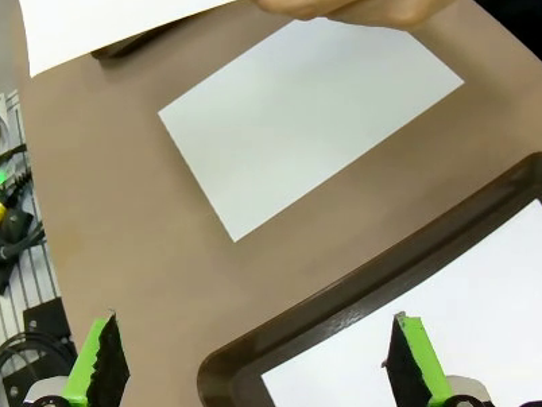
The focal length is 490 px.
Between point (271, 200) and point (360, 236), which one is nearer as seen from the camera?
point (360, 236)

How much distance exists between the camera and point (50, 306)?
2.199 feet

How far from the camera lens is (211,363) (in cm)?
41.0

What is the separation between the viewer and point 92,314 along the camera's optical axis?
0.495 m

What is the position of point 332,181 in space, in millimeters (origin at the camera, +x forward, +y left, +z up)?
(481, -61, 22)

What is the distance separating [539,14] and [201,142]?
0.500m

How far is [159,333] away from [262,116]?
0.258 m

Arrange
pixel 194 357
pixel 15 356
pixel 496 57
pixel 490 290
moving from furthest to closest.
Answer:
pixel 15 356 → pixel 496 57 → pixel 194 357 → pixel 490 290

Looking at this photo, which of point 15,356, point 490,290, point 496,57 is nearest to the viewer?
point 490,290

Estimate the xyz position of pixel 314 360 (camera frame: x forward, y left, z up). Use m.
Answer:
(0.411, -0.039, -0.138)

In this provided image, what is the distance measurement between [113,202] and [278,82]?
0.236 m

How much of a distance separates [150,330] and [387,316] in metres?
0.233

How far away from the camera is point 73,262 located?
0.529 metres

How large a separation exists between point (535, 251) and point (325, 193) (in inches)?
8.27

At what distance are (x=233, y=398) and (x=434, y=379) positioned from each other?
1.138 feet

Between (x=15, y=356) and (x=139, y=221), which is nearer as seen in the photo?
(x=139, y=221)

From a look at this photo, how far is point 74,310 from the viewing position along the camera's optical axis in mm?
504

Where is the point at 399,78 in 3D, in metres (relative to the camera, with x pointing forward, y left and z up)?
(0.505, -0.141, 0.134)

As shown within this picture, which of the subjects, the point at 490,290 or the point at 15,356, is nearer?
the point at 490,290

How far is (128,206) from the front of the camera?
53.8cm

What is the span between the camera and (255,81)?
55.7 cm

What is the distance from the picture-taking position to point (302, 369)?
1.348ft

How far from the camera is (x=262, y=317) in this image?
0.446m
